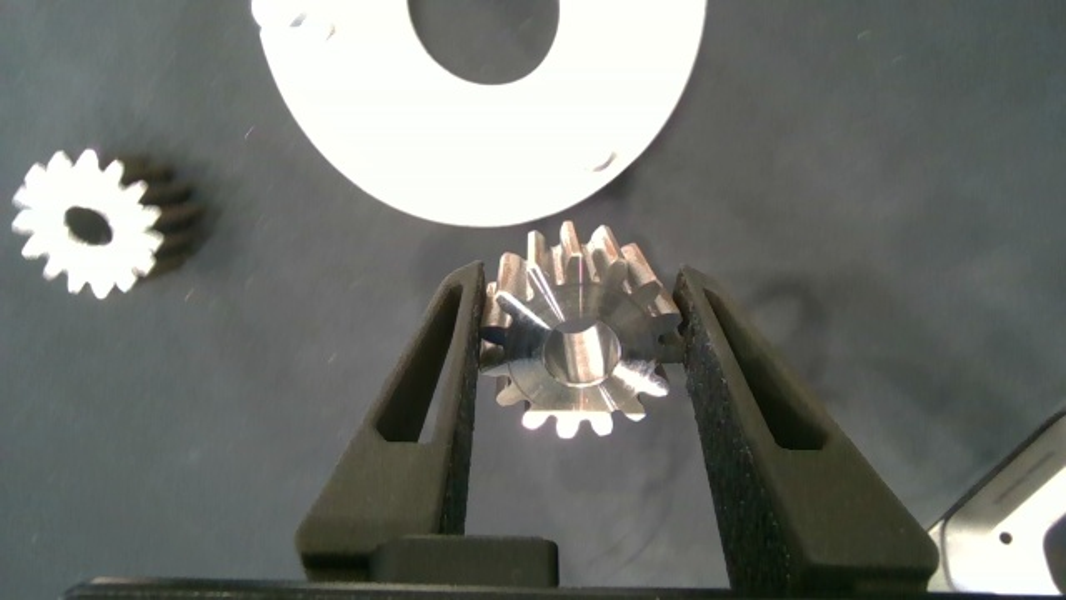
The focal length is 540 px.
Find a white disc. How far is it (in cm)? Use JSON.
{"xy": [483, 100], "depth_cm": 17.2}
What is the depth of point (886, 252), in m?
0.200
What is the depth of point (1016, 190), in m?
0.196
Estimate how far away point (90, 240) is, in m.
0.163
